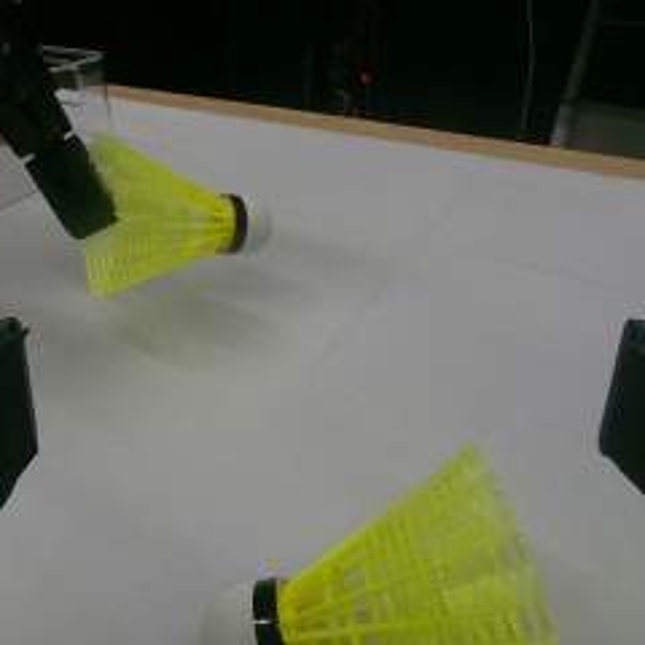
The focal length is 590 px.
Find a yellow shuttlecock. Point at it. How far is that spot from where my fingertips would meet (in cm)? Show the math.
Where the fingertips would meet: pixel (313, 356), depth ≈ 11.2 cm
Yellow shuttlecock: pixel (184, 221), depth ≈ 24.8 cm
Ahead = object depth - fingertip depth = 24.8 - 11.2 = 13.6 cm
Right of the fingertips ≈ -4.4 cm
Down from the fingertips ≈ -4.9 cm
Distance = √(ahead² + right² + down²) = √(13.6² + (-4.4)² + (-4.9)²) = 15.1 cm
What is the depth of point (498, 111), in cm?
152.1
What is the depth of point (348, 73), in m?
1.67
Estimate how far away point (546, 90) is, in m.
1.44
